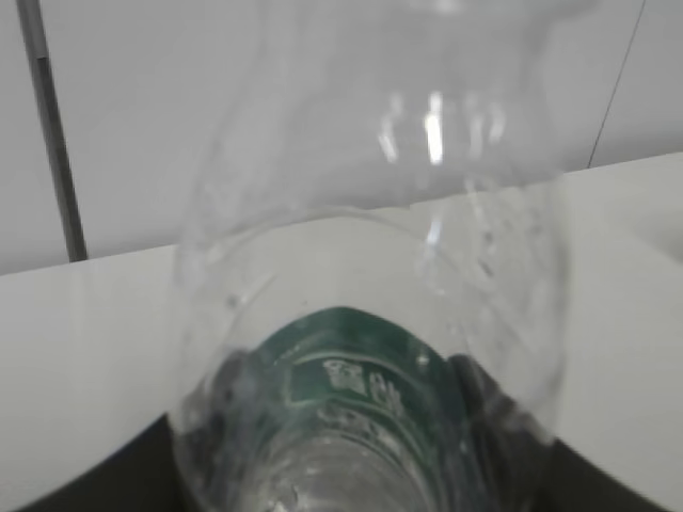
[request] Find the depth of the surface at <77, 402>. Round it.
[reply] About 19 centimeters.
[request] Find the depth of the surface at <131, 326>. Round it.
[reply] About 22 centimeters.
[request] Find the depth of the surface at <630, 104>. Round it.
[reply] About 42 centimeters.
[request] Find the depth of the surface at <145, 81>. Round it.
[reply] About 24 centimeters.
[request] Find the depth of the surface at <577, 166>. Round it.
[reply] About 43 centimeters.
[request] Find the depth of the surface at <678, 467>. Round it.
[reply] About 18 centimeters.
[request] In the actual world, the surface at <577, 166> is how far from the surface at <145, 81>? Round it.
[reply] About 34 centimeters.
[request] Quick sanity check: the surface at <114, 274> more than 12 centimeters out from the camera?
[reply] Yes.
